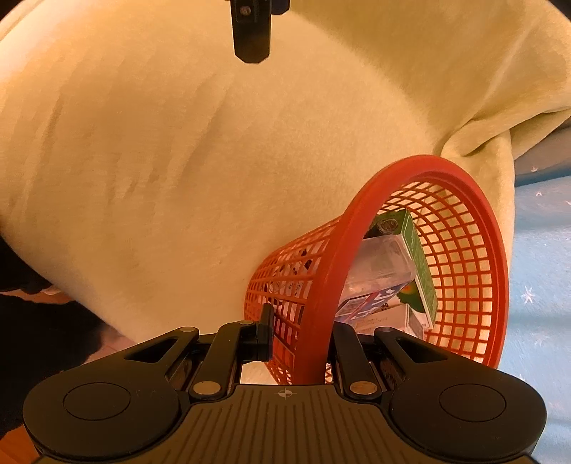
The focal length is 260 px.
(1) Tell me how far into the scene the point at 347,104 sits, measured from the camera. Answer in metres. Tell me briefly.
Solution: In this image, the depth of the point at 347,104 is roughly 0.360 metres.
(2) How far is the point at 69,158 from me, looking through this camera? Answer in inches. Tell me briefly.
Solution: Seen from the camera, the point at 69,158 lies at a depth of 7.3 inches.
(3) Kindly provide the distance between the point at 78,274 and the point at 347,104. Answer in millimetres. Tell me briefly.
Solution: The straight-line distance between the point at 78,274 and the point at 347,104 is 453 millimetres.
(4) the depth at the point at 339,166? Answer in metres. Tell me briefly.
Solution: Looking through the camera, the point at 339,166 is about 0.366 metres away.
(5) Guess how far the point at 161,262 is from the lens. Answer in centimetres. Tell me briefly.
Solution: The point at 161,262 lies at roughly 23.7 centimetres from the camera.
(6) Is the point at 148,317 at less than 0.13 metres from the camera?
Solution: No
